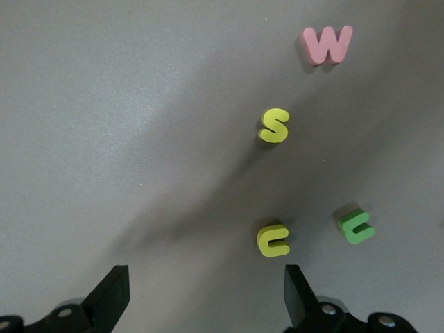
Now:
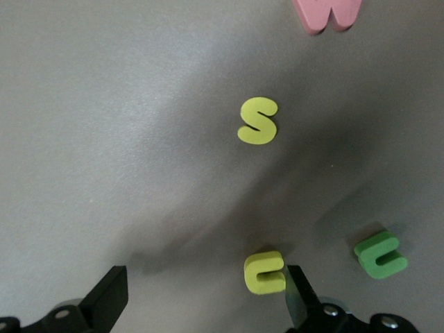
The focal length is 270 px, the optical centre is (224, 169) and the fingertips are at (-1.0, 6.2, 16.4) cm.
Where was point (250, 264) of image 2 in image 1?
[263, 234]
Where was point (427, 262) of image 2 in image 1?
[387, 231]
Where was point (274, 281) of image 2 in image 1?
[280, 246]
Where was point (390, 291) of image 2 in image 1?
[362, 252]
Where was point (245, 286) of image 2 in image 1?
[258, 250]
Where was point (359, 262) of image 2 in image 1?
[340, 231]
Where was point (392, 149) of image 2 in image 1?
[368, 150]
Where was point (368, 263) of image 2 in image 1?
[348, 232]
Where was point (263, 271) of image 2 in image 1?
[272, 239]
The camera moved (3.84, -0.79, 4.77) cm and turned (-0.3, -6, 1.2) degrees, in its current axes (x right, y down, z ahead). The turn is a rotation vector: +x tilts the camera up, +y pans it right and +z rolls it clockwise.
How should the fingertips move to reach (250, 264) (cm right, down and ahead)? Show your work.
Same point in image 1: (263, 234)
Lens distortion: small
With the camera's turn undone = (263, 234) rotated by (0.3, 6, -1.2) degrees = (294, 233)
Shift in x = 294 − 250 = 44 px
Pixels from centre = 294 − 224 = 70 px
Depth = (focal length × move right − pixels from centre × move ahead) ÷ shift = (270 × 3.84 − 70 × 4.77) ÷ 44 = (1036.8 − 333.9) ÷ 44 = 702.9 ÷ 44 = 16.0 cm
Right of the camera = (x − centre x) × depth ÷ focal length = (250 − 224) × 16.0 ÷ 270 = 1.5 cm
Down from the camera = (y − centre y) × depth ÷ focal length = (264 − 169) × 16.0 ÷ 270 = 5.6 cm
Offset = (right, down, depth) − fingertips = (1.5, 5.6, 16.0) − (-1.0, 6.2, 16.4) = (2.5, -0.6, -0.4) cm
If I closed now, would that point be between the fingertips? maybe
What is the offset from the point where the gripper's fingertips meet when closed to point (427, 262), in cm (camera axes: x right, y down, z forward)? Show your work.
Same point in image 1: (387, 231)
Lens distortion: small
With the camera's turn undone = (387, 231) rotated by (0.3, 6, -1.2) degrees = (429, 230)
Shift in y = 230 − 262 = -32 px
Pixels from centre = 230 − 169 = 61 px
Depth = (focal length × move down − pixels from centre × move ahead) ÷ shift = (270 × (-0.79) − 61 × 4.77) ÷ (-32) = (-213.3 − 290.97) ÷ (-32) = -504.27 ÷ (-32) = 15.8 cm
Right of the camera = (x − centre x) × depth ÷ focal length = (427 − 224) × 15.8 ÷ 270 = 11.9 cm
Down from the camera = (y − centre y) × depth ÷ focal length = (262 − 169) × 15.8 ÷ 270 = 5.4 cm
Offset = (right, down, depth) − fingertips = (11.9, 5.4, 15.8) − (-1.0, 6.2, 16.4) = (12.9, -0.8, -0.6) cm
If I closed now, would that point be between the fingertips? no
